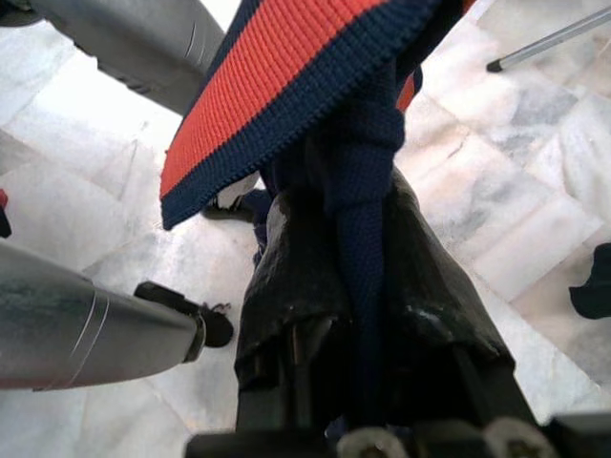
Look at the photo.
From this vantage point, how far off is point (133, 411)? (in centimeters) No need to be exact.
71cm.
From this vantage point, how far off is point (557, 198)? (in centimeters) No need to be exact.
85cm.
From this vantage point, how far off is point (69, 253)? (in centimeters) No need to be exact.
79cm.
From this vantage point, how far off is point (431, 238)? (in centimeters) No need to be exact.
6cm.
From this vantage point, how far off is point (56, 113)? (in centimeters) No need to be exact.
87cm.
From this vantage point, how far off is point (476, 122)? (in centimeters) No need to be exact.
90cm.
